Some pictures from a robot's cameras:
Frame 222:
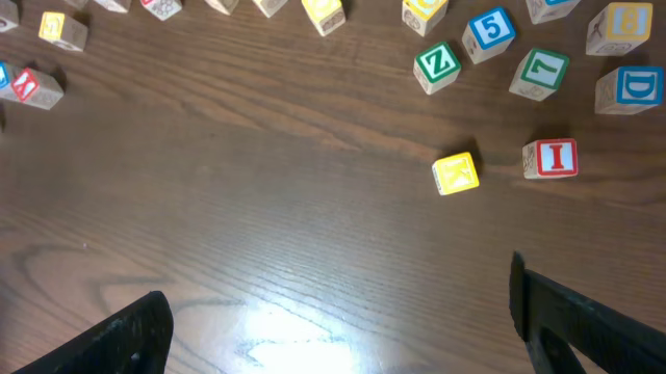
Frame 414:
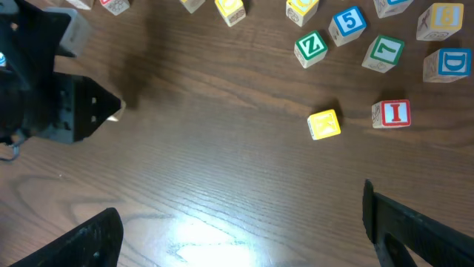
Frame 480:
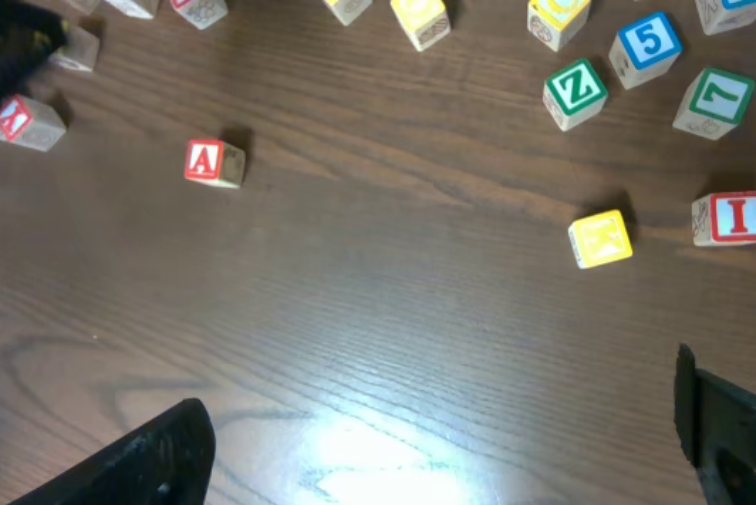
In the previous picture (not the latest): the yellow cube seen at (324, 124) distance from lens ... 11.3 in
